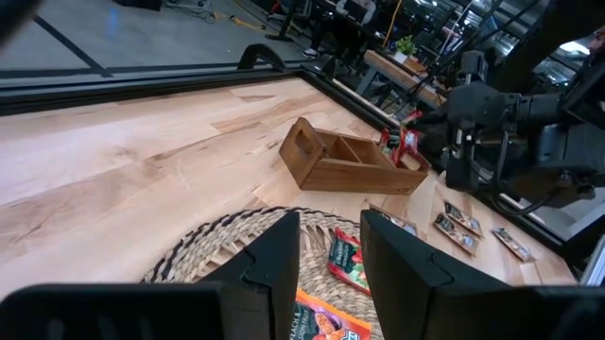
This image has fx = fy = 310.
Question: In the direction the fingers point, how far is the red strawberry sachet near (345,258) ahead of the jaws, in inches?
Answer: approx. 7 in

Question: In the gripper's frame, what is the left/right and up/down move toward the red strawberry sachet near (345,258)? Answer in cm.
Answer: right 3 cm / down 13 cm

